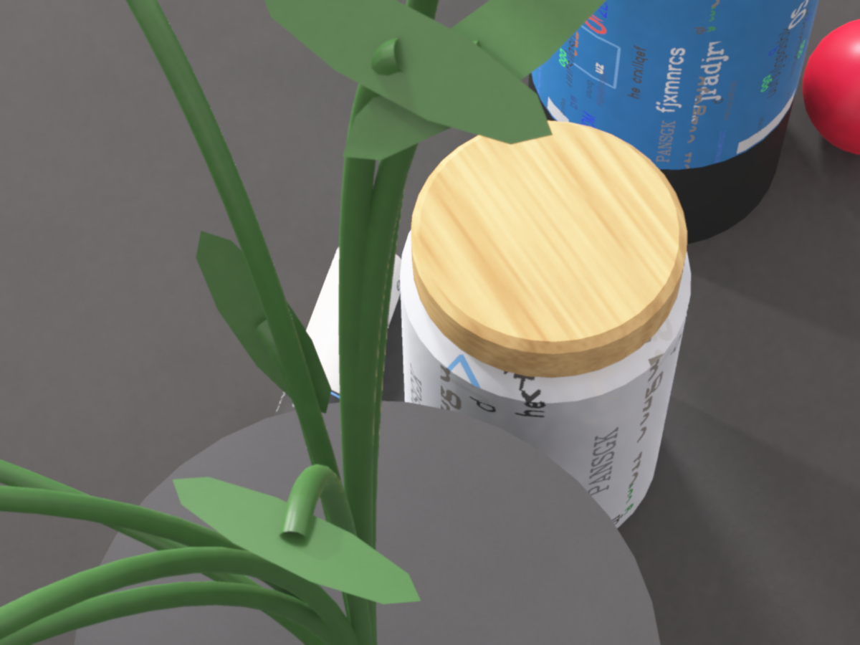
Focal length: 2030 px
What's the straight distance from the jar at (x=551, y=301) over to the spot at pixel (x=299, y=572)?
18.6 centimetres or so.
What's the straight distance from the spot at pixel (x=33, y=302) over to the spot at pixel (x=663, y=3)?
20.4 centimetres or so.
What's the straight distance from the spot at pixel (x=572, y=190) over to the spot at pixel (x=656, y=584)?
12.6 centimetres or so.
